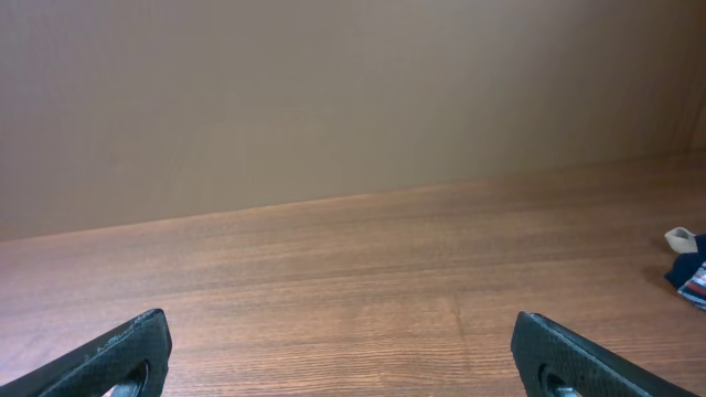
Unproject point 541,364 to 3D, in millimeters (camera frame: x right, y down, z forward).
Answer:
(45, 39, 83)

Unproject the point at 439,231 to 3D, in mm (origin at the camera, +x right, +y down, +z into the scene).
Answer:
(124, 46, 493)

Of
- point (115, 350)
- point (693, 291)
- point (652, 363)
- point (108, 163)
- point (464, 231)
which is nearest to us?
point (115, 350)

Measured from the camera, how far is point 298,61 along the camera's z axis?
1.777ft

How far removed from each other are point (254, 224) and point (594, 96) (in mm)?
582

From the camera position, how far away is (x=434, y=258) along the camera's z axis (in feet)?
1.441

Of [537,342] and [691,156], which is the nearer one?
[537,342]

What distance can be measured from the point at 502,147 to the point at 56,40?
71.8cm

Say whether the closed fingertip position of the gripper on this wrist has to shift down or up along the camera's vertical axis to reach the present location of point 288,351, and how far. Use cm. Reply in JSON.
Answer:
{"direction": "down", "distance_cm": 11.2}

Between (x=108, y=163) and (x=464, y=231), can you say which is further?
(x=108, y=163)

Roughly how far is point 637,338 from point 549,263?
11.3 centimetres

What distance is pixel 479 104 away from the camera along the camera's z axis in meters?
0.567

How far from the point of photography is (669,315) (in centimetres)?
31.2

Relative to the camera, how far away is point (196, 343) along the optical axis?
1.202ft

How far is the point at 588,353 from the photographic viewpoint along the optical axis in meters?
0.069

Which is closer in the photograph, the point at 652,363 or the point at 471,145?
the point at 652,363

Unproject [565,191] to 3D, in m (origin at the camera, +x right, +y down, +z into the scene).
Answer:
(0.328, -0.009, 0.541)

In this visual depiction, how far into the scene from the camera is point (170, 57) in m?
0.543

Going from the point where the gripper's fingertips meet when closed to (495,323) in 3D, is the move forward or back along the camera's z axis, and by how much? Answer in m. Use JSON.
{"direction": "forward", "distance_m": 0.238}

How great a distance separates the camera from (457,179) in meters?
0.624

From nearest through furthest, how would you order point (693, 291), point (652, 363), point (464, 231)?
point (652, 363) < point (693, 291) < point (464, 231)

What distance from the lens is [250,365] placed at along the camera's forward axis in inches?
13.03

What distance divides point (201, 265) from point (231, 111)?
24.6 cm

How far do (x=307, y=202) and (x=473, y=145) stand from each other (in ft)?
0.997

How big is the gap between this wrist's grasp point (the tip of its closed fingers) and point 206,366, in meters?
0.305

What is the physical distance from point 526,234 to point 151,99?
593 mm

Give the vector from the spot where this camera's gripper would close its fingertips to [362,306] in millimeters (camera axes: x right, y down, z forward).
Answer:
(14, 81, 286)
